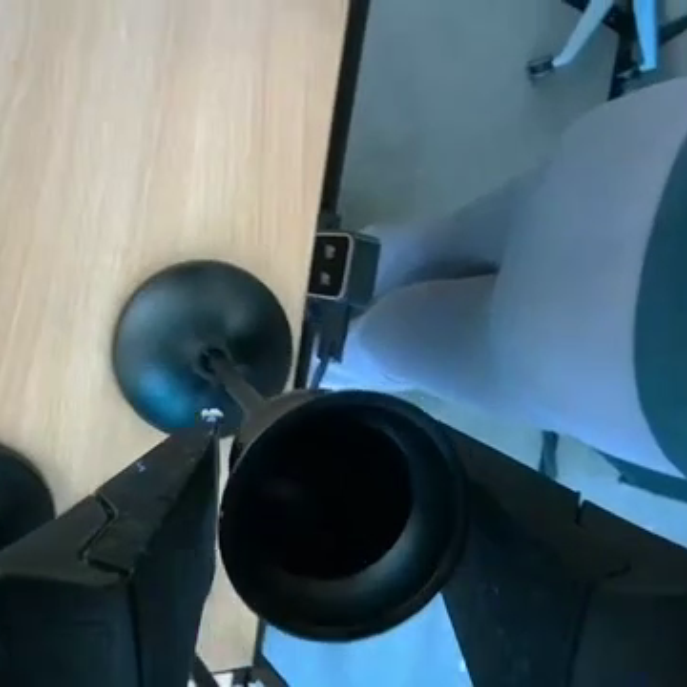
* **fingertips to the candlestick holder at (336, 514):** 2.5 cm
